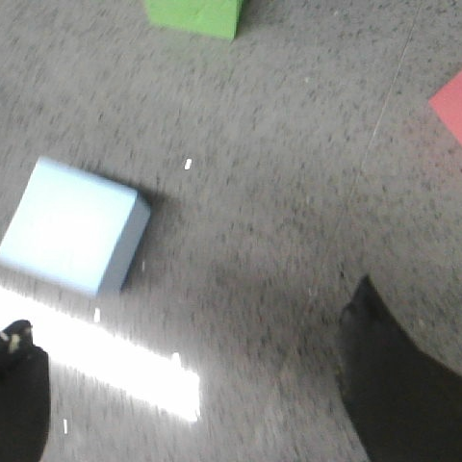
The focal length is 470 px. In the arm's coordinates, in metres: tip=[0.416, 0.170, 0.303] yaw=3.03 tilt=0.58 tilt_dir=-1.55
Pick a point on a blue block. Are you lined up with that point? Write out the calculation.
Blue block: pixel (78, 223)
Going straight down, the gripper lands at: (214, 333)
Offset right in the picture ≈ -0.068 m
Offset up in the picture ≈ 0.059 m
Picture right, in the arm's axes = (cos(yaw), sin(yaw)) = (cos(3.03), sin(3.03)) = (-0.994, 0.111)
Picture up, in the arm's axes = (-sin(yaw), cos(yaw)) = (-0.111, -0.994)
Move = offset right × picture right + offset up × picture up = -0.068 × (-0.994, 0.111) + 0.059 × (-0.111, -0.994) = (0.061, -0.066) m
New position = tip + move = (0.416, 0.170) + (0.061, -0.066) = (0.477, 0.104) m
Length of the move = √(0.061² + (-0.066)²) = 0.090 m
Lined up (within 0.02 m)? 0.090 ≥ 0.02, so no
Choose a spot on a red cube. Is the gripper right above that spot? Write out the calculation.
Red cube: pixel (461, 103)
Going straight down, the gripper lands at: (214, 333)
Offset right in the picture ≈ 0.151 m
Offset up in the picture ≈ 0.132 m
Picture right, in the arm's axes = (cos(yaw), sin(yaw)) = (cos(3.03), sin(3.03)) = (-0.994, 0.111)
Picture up, in the arm's axes = (-sin(yaw), cos(yaw)) = (-0.111, -0.994)
Move = offset right × picture right + offset up × picture up = 0.151 × (-0.994, 0.111) + 0.132 × (-0.111, -0.994) = (-0.165, -0.114) m
New position = tip + move = (0.416, 0.170) + (-0.165, -0.114) = (0.251, 0.056) m
Length of the move = √((-0.165)² + (-0.114)²) = 0.201 m
Lined up (within 0.02 m)? 0.201 ≥ 0.02, so no
